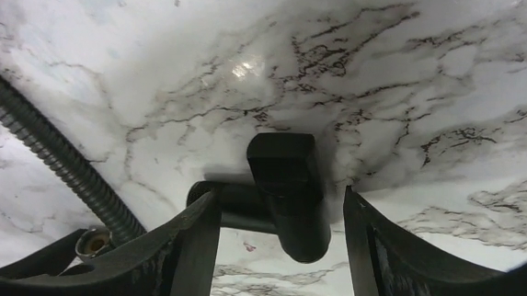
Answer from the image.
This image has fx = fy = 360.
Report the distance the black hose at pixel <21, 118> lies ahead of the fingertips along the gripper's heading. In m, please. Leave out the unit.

0.04

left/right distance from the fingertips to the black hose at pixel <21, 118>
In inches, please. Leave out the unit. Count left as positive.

5

